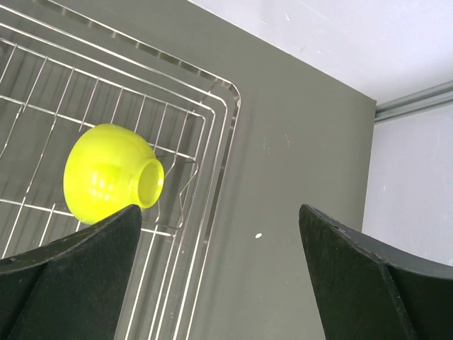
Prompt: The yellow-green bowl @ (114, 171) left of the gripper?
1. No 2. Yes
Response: 2

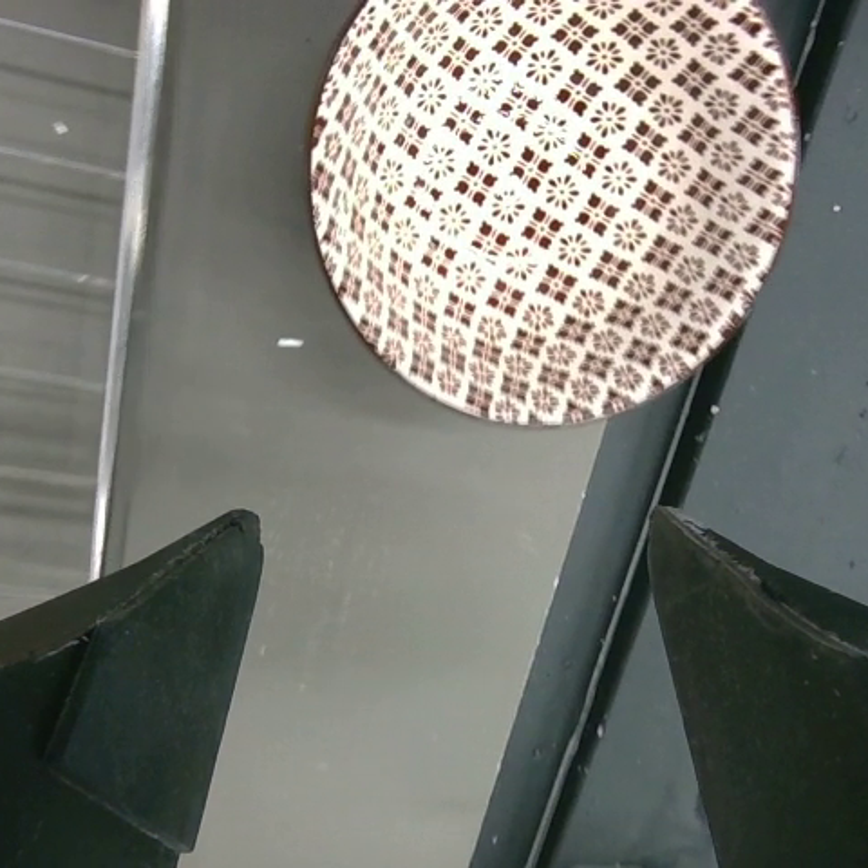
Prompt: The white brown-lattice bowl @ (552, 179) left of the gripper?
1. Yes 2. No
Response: 2

